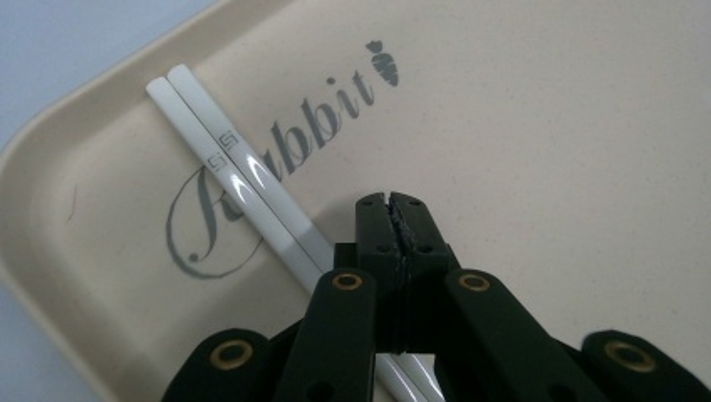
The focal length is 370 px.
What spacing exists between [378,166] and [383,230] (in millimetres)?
47

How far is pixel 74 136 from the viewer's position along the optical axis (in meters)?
0.112

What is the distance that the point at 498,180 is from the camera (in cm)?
13.0

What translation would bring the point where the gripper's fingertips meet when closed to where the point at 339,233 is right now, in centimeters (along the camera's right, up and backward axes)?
(-1.5, -0.3, -0.4)

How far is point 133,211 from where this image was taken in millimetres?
112

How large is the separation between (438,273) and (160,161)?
95mm

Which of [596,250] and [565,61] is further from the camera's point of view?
[565,61]

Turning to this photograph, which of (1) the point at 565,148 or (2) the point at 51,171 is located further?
(1) the point at 565,148

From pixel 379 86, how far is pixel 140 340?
11.3cm

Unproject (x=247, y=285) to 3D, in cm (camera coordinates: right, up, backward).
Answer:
(-3.3, -2.5, -11.0)

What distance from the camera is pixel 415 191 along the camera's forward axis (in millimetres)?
125

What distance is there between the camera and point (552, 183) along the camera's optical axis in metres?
0.132

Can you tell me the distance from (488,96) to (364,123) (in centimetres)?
5.1

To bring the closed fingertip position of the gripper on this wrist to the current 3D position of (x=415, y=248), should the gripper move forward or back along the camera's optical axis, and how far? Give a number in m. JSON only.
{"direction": "back", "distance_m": 0.038}

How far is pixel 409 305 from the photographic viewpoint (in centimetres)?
7.6

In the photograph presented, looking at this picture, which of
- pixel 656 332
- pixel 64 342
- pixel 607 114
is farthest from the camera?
pixel 607 114

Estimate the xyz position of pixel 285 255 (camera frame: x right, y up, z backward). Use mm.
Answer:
(-22, -17, -114)

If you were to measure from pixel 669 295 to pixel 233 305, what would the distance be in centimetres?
14.6

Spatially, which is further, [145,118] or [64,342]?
[145,118]

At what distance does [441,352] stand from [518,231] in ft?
0.220

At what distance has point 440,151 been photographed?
0.429 feet

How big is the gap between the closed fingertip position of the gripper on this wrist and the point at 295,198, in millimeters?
31

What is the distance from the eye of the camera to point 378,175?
12.5 cm

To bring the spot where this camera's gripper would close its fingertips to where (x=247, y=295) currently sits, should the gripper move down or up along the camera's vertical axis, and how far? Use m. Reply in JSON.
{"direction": "down", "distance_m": 0.021}

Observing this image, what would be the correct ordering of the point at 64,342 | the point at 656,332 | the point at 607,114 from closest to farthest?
the point at 64,342 < the point at 656,332 < the point at 607,114

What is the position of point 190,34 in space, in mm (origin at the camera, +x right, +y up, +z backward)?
(-56, 56, -122)

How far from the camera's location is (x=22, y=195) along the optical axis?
10.4 cm
